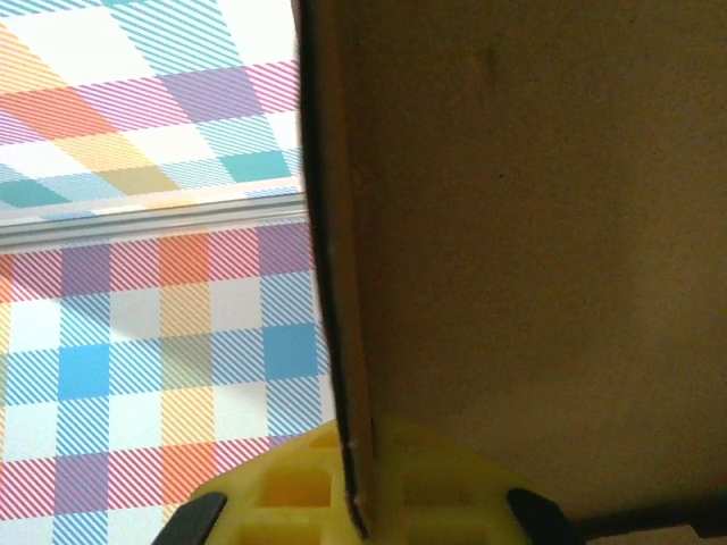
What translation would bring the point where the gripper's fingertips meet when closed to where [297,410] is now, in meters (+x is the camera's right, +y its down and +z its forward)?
(-0.099, 0.183, 0.620)

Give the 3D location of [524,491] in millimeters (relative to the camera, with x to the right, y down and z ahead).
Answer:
(24, 31, 63)

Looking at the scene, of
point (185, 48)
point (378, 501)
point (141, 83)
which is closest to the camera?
point (378, 501)

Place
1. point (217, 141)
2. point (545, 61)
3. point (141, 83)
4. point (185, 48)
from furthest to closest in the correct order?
1. point (217, 141)
2. point (141, 83)
3. point (185, 48)
4. point (545, 61)

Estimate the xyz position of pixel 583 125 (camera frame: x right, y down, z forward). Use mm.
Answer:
(50, -33, 99)

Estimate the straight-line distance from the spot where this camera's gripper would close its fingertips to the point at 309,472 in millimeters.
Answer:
24

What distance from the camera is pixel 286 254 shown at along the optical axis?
30.14 inches

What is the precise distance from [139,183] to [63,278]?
0.863ft

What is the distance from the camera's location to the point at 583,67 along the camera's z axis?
3.66 inches

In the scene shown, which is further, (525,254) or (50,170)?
(50,170)

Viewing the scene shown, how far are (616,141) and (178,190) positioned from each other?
69.3cm

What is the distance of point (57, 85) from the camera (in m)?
0.44

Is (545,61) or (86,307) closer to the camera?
(545,61)

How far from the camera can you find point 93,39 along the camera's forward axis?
38.4 cm

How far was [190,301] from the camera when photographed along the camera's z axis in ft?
2.48

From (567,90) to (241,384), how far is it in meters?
0.71

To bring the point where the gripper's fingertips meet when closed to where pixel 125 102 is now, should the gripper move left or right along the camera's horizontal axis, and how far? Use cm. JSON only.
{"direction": "left", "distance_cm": 25.0}

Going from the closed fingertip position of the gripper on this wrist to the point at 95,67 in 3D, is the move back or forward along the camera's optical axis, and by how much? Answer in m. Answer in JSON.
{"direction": "forward", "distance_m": 0.324}

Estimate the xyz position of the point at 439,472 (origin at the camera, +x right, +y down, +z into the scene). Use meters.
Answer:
(0.013, 0.032, 0.070)

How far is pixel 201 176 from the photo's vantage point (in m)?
0.66

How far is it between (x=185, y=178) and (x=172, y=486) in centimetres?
48.0

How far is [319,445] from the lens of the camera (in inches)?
3.07

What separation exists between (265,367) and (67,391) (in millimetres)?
335

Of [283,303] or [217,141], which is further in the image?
[283,303]

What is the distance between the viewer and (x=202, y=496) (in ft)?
0.21

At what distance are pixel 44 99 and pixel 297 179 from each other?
34.0 cm

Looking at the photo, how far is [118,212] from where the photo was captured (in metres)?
0.76
